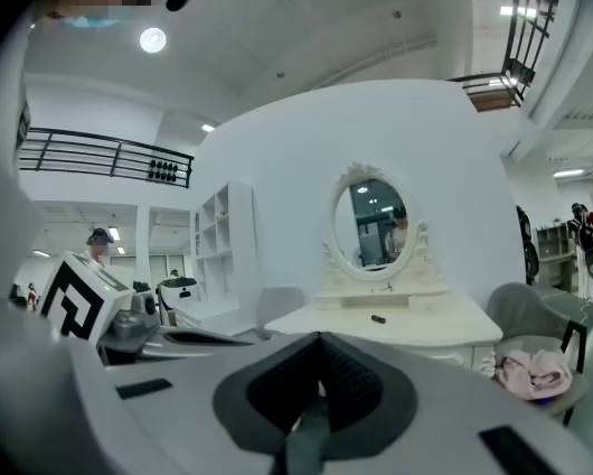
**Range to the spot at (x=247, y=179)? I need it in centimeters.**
178.6

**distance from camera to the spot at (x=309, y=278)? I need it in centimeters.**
118.7

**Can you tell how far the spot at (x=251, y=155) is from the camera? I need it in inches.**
71.0

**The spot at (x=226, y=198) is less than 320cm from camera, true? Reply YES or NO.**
YES

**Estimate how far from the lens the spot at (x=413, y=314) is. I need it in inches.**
22.2

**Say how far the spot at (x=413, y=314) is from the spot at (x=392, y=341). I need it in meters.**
0.223

